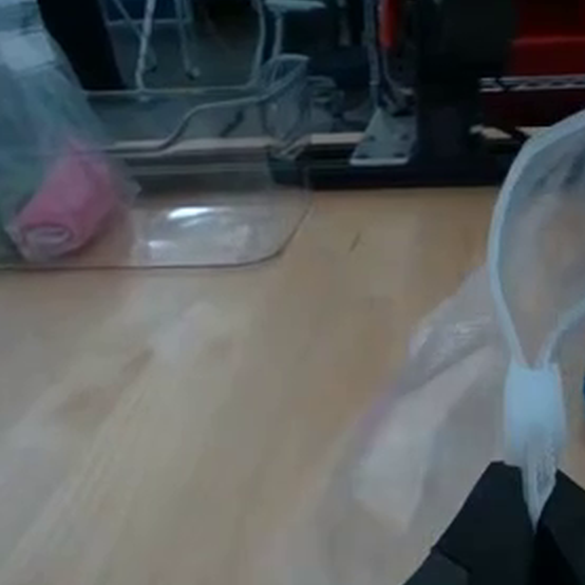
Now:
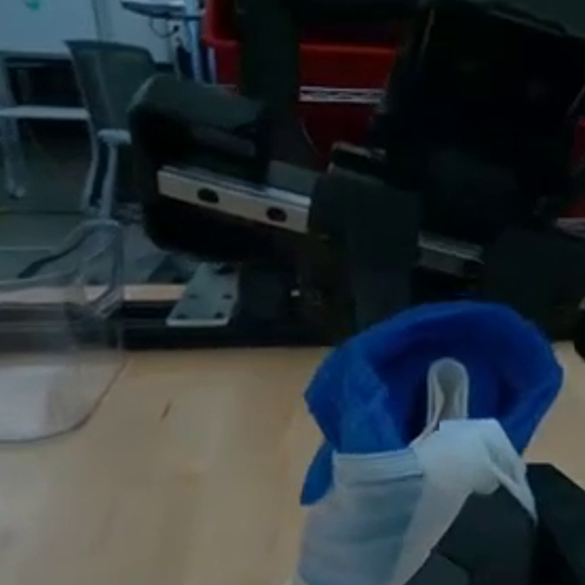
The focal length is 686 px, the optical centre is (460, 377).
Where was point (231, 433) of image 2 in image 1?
[417, 263]
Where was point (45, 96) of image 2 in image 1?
out of view
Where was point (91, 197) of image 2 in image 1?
[261, 72]
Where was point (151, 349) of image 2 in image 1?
[334, 189]
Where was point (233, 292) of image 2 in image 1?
[411, 132]
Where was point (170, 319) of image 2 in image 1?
[352, 159]
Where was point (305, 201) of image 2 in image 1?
moved
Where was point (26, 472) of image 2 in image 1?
[236, 292]
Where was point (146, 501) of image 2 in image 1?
[344, 319]
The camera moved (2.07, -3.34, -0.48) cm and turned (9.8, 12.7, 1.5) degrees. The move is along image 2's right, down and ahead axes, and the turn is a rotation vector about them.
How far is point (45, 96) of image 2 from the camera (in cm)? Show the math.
Match in image 1: out of view, so can't triangulate
Depth: about 399.5 cm
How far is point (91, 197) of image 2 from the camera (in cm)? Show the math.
Match in image 1: (261, 72)
Lens distortion: small
With the camera's turn undone = (261, 72) rotated by (-9.8, -12.7, -1.5) degrees = (93, 190)
Shift in y = 190 - 197 = -7 px, too small to triangulate
Depth: about 289.1 cm
